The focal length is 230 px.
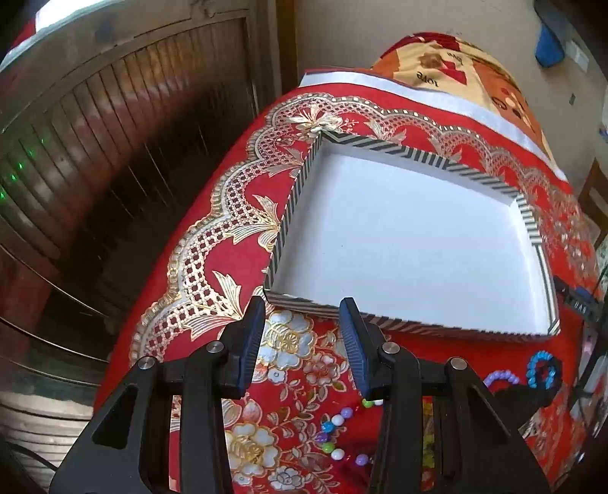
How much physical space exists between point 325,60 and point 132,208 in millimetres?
706

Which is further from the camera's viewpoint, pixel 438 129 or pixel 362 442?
pixel 438 129

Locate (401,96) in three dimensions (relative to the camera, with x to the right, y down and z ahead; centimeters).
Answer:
(18.8, -28.4, 33.9)

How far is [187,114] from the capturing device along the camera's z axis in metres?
0.339

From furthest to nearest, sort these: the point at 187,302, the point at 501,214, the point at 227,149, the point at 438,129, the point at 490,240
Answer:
the point at 227,149, the point at 438,129, the point at 501,214, the point at 490,240, the point at 187,302

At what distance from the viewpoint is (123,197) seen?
0.264 m

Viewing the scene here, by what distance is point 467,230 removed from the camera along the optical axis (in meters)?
0.234

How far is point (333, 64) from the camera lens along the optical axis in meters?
0.582

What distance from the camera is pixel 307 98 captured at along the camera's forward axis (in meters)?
0.362

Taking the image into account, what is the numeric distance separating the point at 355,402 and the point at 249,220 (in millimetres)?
203

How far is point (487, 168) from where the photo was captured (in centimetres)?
29.8

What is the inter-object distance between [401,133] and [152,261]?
47.4 cm

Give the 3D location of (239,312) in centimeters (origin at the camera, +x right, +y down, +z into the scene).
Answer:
(-5.4, 5.5, 19.4)

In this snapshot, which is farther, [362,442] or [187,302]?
[187,302]

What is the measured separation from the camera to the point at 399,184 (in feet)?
0.885

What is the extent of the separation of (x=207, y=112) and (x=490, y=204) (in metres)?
0.532

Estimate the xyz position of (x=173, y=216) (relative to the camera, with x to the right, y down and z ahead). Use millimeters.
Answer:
(-238, -60, 389)

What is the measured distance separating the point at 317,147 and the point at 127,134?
0.889 ft

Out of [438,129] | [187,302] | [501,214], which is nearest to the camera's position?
[187,302]

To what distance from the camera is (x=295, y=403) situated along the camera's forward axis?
153 mm

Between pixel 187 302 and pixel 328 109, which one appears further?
pixel 328 109

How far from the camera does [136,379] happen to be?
5.4cm

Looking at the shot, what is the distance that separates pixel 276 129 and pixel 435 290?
1.052 feet
